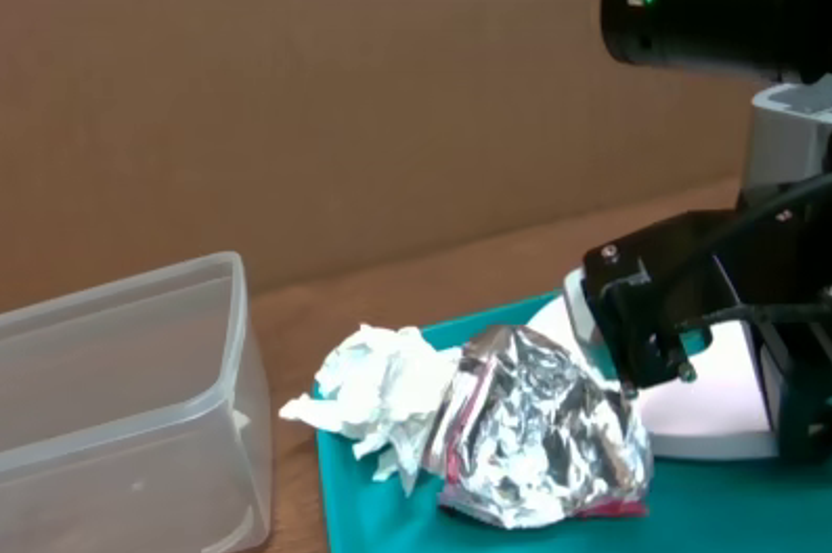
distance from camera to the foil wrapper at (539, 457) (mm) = 300
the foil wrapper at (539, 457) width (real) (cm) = 9.3
